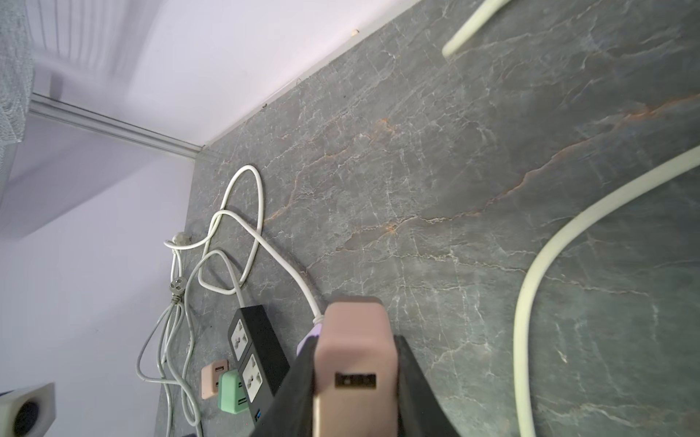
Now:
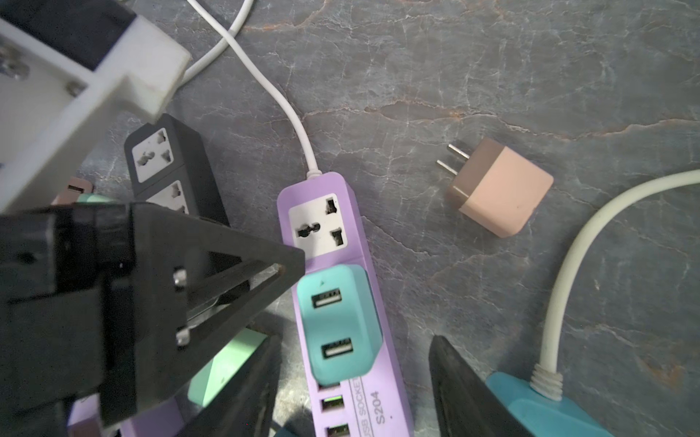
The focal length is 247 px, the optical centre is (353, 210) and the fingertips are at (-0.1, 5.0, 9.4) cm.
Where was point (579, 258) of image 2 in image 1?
[524, 331]
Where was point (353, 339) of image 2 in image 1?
out of view
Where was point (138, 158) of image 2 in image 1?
[234, 343]
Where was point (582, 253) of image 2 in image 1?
[525, 325]
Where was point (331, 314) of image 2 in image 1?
out of view
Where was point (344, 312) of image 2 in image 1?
out of view
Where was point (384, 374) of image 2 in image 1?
out of view
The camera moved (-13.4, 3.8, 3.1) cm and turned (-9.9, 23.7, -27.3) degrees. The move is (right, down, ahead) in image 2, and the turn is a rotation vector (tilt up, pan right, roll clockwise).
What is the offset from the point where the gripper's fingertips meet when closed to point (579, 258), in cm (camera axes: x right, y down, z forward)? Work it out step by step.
Same point in image 1: (524, 331)
Lens distortion: small
Corrected for the turn = (524, 331) rotated by (9.9, -23.7, 27.3) degrees = (349, 302)
Parallax in x = 349 - 579 = -230 px
Pixels from centre = 349 - 353 = -4 px
Depth = (focal length · move right - pixels from centre · move ahead) / parallax = (247 · (-13.4) - (-4) · 3.1) / (-230) = (-3309.8 - (-12.4)) / (-230) = -3297.4 / (-230) = 14.3 cm
Right of the camera ≈ 13.2 cm
Down from the camera ≈ 2.6 cm
From the fingertips = (right, down, depth) - fingertips = (13.2, 2.6, 14.3) - (-0.1, 5.0, 9.4) = (13.3, -2.4, 4.9) cm
Would the fingertips close on that exact spot? no
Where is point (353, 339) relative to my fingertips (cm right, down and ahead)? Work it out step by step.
Same point in image 1: out of view, so can't triangulate
Depth ≈ 9.6 cm
Right of the camera ≈ 0.0 cm
Down from the camera ≈ 4.7 cm
From the fingertips = (right, down, depth) - fingertips = (0.0, 4.7, 9.6) - (-0.1, 5.0, 9.4) = (0.1, -0.3, 0.2) cm
Would the fingertips close on that exact spot? yes
